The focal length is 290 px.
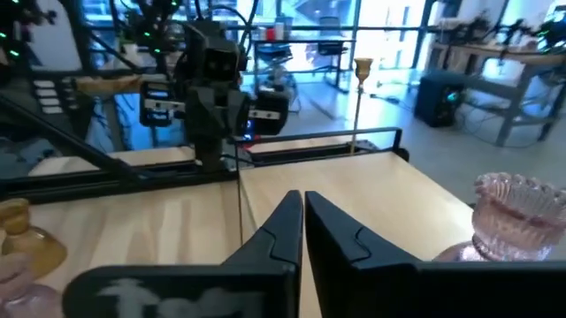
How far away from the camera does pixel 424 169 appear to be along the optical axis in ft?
7.970

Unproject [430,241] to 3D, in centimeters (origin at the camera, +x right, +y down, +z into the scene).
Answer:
(11.6, 6.5, 22.1)

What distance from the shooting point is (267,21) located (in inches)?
159.37

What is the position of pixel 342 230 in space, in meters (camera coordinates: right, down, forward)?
(0.015, 0.018, 0.073)

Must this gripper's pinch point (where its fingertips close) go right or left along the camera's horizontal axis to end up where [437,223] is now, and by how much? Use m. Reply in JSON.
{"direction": "right", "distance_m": 0.121}

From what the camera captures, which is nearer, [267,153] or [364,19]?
[267,153]

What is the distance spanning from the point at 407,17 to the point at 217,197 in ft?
15.937

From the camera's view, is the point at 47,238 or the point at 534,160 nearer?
the point at 47,238

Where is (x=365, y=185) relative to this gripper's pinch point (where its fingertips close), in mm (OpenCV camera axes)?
(76, 10, 185)

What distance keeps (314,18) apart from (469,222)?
178.40 inches

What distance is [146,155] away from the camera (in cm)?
66.1

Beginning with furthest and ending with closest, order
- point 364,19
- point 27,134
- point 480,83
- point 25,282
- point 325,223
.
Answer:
point 364,19 → point 480,83 → point 27,134 → point 25,282 → point 325,223

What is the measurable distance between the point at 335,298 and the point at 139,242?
418 mm

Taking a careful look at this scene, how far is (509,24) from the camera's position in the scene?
3.358 meters

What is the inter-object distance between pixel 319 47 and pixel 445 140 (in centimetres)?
226.6

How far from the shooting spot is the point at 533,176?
233.9 cm

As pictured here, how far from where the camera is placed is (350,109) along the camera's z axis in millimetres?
3541

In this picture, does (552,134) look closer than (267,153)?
No

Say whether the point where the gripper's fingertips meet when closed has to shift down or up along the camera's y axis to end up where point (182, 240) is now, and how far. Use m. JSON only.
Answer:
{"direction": "down", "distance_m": 0.103}

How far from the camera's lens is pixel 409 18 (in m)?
4.333

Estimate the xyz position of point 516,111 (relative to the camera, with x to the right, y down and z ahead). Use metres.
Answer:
(2.372, -0.473, 2.866)

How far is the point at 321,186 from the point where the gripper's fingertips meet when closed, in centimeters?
18.3

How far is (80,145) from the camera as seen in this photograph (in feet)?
1.551

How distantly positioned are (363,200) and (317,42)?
438.6cm

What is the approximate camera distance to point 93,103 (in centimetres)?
147.4

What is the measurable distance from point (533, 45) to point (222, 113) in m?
4.036

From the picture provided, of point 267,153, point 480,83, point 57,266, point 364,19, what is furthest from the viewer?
point 364,19
